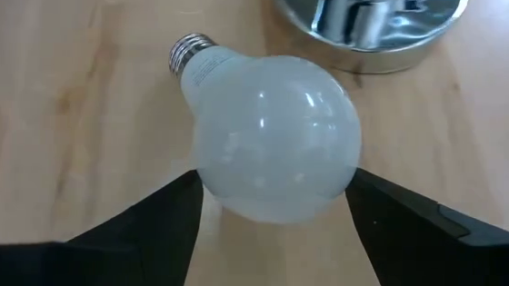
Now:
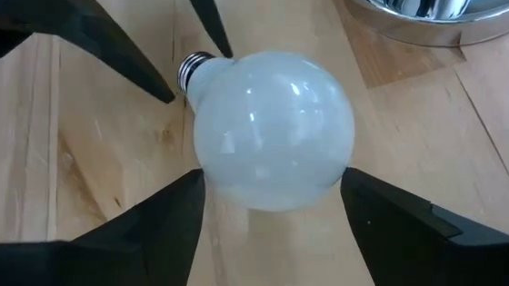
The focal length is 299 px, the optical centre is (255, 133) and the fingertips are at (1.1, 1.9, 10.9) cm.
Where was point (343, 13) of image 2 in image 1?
[266, 19]
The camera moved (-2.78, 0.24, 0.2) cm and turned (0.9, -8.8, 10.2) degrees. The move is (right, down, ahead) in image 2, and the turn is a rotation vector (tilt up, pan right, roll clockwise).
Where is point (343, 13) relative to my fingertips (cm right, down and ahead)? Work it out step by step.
Same point in image 1: (266, 19)
Lens distortion: small
Corrected for the turn = (266, 19) rotated by (-0.9, 8.8, -10.2) degrees = (292, 19)
Parallax in x = 292 - 343 = -51 px
Pixels from centre = 292 - 255 = 37 px
Depth = (focal length * move right - pixels from centre * move ahead) / parallax = (299 * (-2.78) - 37 * 0.2) / (-51) = (-831.22 - 7.4) / (-51) = -838.62 / (-51) = 16.4 cm
Right of the camera = (x - centre x) * depth / focal length = (343 - 255) * 16.4 / 299 = 4.8 cm
Down from the camera = (y - centre y) * depth / focal length = (13 - 133) * 16.4 / 299 = -6.6 cm
Offset = (right, down, depth) - fingertips = (4.8, -6.6, 16.4) - (1.1, 1.9, 10.9) = (3.7, -8.5, 5.5) cm
Between the fingers? no
